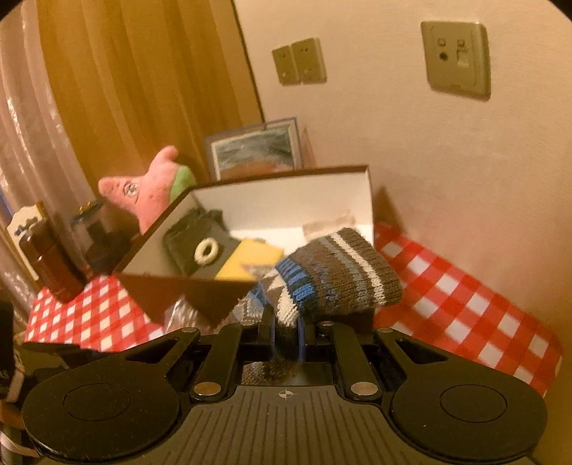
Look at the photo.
### From the camera, how far is pixel x=365, y=138? Reply in plain English.
In this image, the depth of pixel x=365, y=138 is roughly 0.408 meters.

### Let me know the depth of pixel x=237, y=75. Reply in plain English.
The estimated depth of pixel x=237, y=75 from the camera is 0.588 meters.

### Find the distance between pixel x=149, y=44 and the camera. Reply in plain English.
Pixel x=149, y=44 sits 0.435 meters from the camera.

### I want to know how far pixel x=222, y=211 is from the camera. Reply in plain English.
The camera is separated from pixel x=222, y=211 by 0.513 meters.

### Find the distance between pixel x=362, y=211 and the camera. Reply in plain English.
The range from the camera to pixel x=362, y=211 is 0.440 meters.

### i need the depth for pixel x=434, y=49
Reply in plain English.
The depth of pixel x=434, y=49 is 0.207 meters.

### What is the distance between pixel x=434, y=49 and pixel x=334, y=86, measured point to point? Reply in plain English.
A string stretched from pixel x=434, y=49 to pixel x=334, y=86 would measure 0.218 meters.

